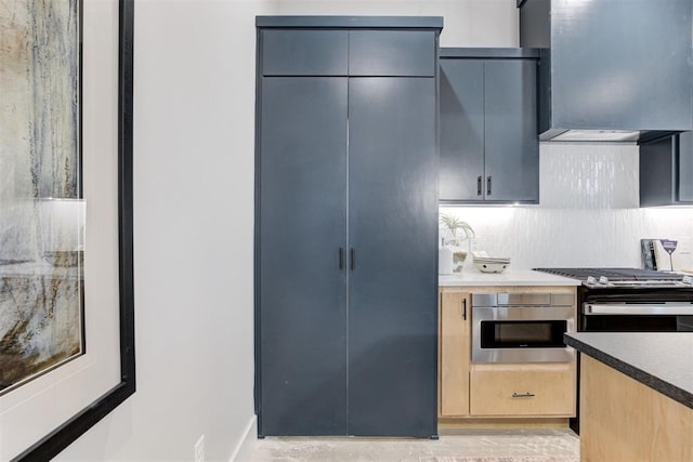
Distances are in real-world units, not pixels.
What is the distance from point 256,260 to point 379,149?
92cm

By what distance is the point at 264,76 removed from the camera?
7.68 ft

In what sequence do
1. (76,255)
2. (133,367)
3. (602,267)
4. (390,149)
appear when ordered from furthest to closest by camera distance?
(602,267)
(390,149)
(133,367)
(76,255)

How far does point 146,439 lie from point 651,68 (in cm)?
317

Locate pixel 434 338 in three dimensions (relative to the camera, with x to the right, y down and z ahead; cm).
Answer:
(49, 60, 235)

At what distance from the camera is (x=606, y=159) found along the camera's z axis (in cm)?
300

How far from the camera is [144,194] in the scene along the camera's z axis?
3.72 ft

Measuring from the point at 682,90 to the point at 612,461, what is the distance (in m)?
2.54

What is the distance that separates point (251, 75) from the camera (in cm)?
226

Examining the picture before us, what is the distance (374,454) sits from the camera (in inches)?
89.4

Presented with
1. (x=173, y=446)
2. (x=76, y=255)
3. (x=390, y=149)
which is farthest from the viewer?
(x=390, y=149)

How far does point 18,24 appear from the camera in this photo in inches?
26.5

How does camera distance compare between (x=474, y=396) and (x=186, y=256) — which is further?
(x=474, y=396)

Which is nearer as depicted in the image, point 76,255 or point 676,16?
point 76,255

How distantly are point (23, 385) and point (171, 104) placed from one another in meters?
0.88

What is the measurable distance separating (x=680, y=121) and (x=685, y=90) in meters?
0.19

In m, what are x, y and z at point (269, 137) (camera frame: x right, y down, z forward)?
(-0.43, -0.52, 2.34)

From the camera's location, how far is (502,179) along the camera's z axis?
107 inches

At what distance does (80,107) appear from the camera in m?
0.83

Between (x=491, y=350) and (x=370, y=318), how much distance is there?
0.71 m

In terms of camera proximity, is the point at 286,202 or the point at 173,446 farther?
the point at 286,202

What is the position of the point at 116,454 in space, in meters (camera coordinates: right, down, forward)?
(-0.55, 0.53, 1.01)

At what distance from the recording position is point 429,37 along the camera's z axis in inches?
91.7
